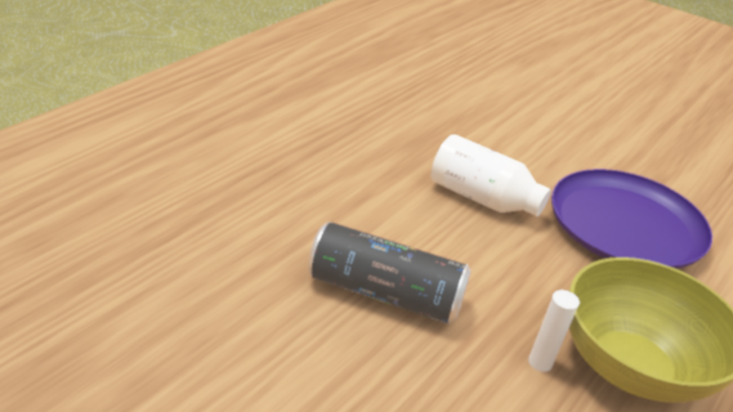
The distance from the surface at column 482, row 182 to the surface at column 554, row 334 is 8.2 inches.
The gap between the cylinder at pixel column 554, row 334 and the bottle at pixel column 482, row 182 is 6.5 inches.
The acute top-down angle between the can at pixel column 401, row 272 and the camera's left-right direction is 19 degrees.
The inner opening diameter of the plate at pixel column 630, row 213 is 6.0 inches.
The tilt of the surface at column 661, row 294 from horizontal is 64 degrees.
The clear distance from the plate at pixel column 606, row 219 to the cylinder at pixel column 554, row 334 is 5.5 inches.
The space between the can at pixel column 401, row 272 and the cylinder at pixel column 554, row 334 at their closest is 2.6 inches.
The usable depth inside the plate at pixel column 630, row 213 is 0.6 inches.
